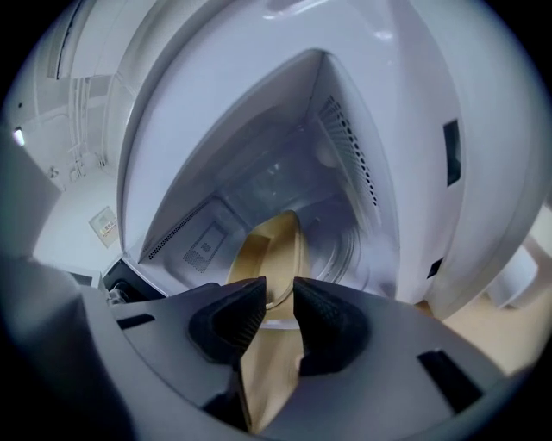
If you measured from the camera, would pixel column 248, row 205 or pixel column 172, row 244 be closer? Pixel column 172, row 244
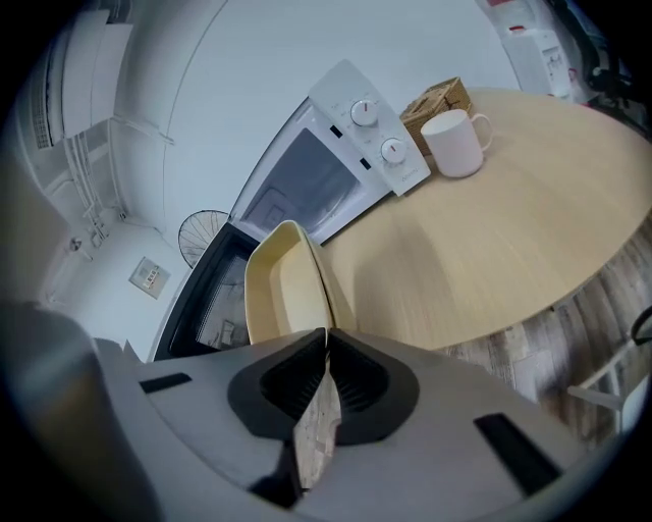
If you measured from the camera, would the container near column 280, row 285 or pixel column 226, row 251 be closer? The container near column 280, row 285
